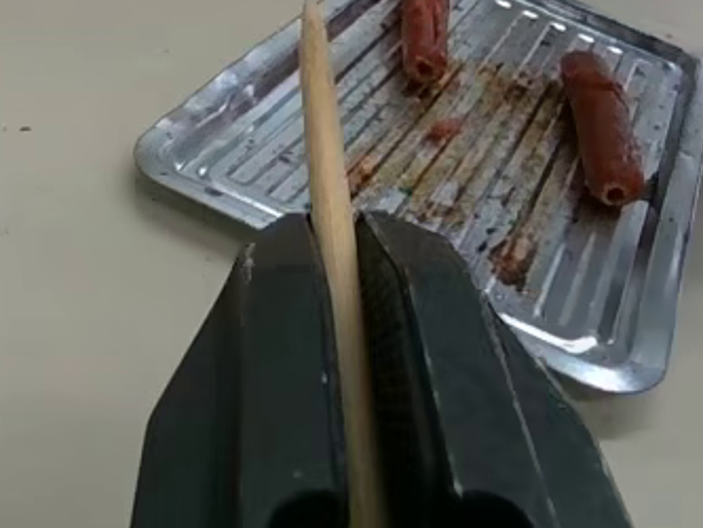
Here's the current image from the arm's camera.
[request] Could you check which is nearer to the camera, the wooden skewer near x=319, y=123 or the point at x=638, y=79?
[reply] wooden skewer near x=319, y=123
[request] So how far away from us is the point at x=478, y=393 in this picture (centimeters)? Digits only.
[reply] 6.7
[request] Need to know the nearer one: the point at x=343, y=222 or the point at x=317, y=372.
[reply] point at x=317, y=372
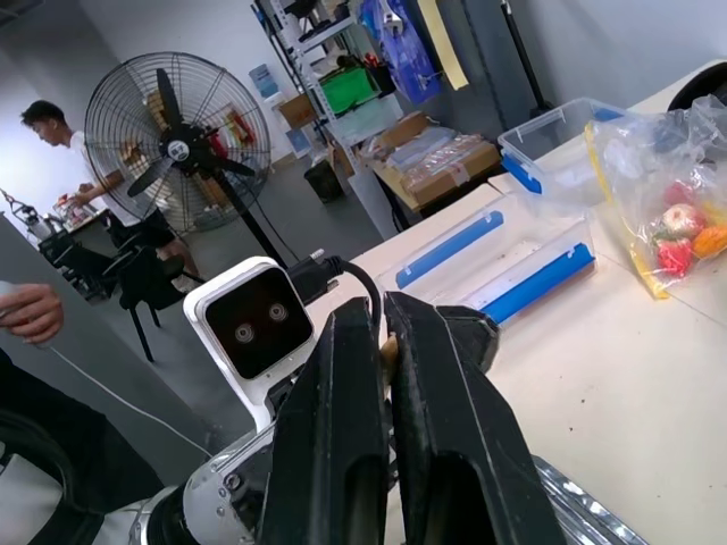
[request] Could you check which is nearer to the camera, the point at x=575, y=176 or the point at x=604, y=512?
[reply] point at x=604, y=512
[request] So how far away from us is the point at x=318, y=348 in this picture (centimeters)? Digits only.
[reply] 7.7
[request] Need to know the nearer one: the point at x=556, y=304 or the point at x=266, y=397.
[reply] point at x=266, y=397
